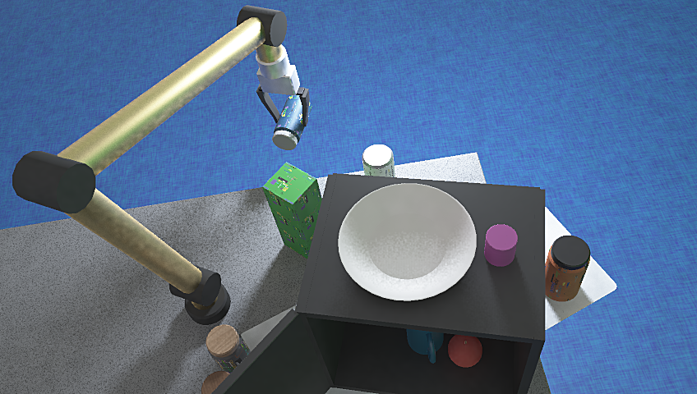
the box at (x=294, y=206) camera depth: 1.16 m.
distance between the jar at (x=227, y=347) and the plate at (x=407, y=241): 0.39 m.
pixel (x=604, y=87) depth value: 2.66 m.
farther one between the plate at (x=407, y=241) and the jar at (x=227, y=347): The jar.
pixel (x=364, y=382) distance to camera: 1.14 m.
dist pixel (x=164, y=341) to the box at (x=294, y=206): 0.39 m.
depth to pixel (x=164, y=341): 1.26 m.
